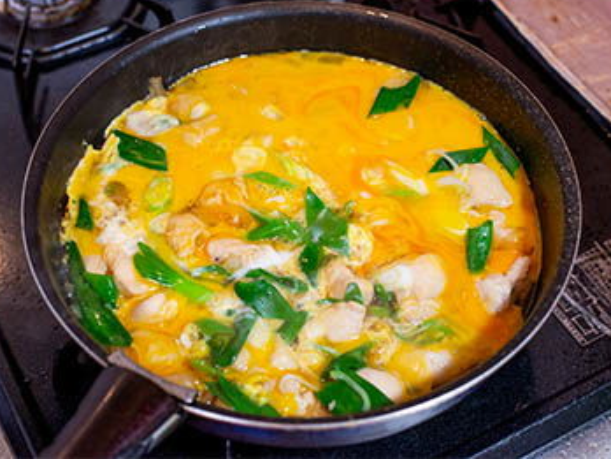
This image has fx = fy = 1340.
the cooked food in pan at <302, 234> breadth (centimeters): 23.3
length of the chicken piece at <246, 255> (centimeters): 3.9
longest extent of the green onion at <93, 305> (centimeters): 5.2
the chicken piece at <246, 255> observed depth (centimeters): 64.3
